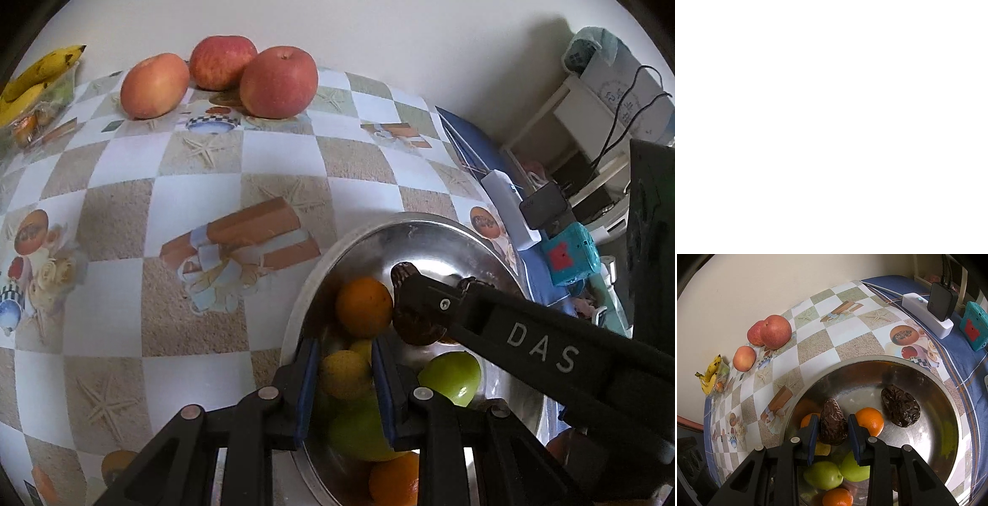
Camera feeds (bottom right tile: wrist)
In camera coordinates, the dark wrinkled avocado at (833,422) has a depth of 11.5 cm.
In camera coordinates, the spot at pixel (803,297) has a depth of 28.2 cm.
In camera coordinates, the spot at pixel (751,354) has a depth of 25.4 cm.
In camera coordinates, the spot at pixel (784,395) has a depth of 19.1 cm.
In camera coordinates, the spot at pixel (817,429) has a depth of 11.1 cm.
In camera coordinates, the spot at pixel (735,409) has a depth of 24.2 cm.
